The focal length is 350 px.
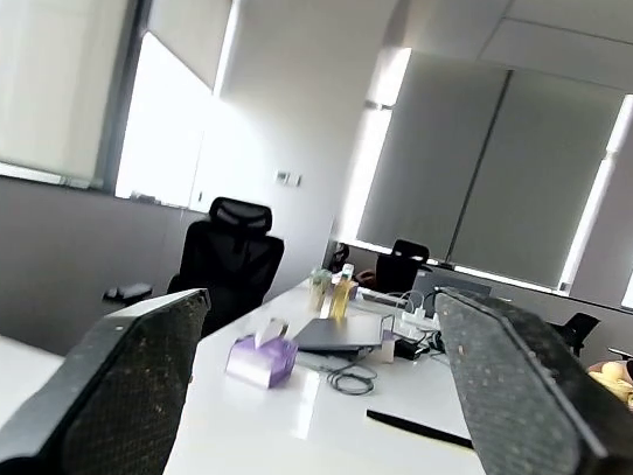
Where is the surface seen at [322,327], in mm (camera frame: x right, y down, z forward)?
(19, 258, 990)

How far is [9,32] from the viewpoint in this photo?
47.93 inches

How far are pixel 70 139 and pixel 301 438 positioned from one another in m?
1.590

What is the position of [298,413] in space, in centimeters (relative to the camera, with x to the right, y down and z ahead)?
(-3.0, 29.0, 55.5)

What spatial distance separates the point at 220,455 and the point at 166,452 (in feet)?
1.372

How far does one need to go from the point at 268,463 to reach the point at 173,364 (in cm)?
43.0

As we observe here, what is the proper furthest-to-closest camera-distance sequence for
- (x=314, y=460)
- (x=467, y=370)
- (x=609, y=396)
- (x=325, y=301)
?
(x=325, y=301) > (x=314, y=460) > (x=467, y=370) > (x=609, y=396)

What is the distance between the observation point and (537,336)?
0.064 metres

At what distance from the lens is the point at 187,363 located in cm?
8.3

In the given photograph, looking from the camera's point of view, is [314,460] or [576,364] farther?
[314,460]

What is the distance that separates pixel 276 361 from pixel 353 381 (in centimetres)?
20.4

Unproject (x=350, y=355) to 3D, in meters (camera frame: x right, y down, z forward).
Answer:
(0.088, 0.302, 0.878)

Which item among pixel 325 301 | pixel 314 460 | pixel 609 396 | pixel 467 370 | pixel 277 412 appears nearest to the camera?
pixel 609 396

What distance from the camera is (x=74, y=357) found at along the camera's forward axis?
5.9 cm

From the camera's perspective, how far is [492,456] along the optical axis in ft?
0.222

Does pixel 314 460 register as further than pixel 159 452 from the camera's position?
Yes

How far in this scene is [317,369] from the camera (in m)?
0.751

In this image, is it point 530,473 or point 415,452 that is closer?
point 530,473

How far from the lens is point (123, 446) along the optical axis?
58mm

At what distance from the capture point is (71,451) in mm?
47

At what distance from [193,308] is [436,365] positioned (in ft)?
3.342

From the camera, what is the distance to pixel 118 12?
1637 millimetres

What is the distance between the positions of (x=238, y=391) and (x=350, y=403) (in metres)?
0.209
